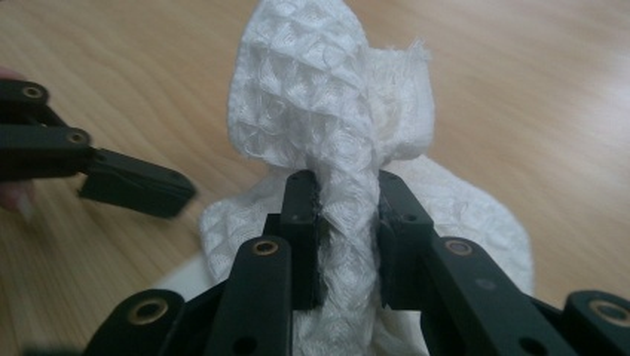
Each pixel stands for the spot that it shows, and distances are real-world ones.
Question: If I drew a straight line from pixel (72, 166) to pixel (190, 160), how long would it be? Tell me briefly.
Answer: Approximately 6.2 centimetres.

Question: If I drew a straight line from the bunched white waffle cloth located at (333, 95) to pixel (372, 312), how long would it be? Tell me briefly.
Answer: Approximately 5.6 centimetres.

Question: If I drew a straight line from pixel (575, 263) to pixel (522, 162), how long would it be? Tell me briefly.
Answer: Approximately 5.9 centimetres.

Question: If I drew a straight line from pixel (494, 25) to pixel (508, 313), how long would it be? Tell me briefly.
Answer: Approximately 28.6 centimetres.

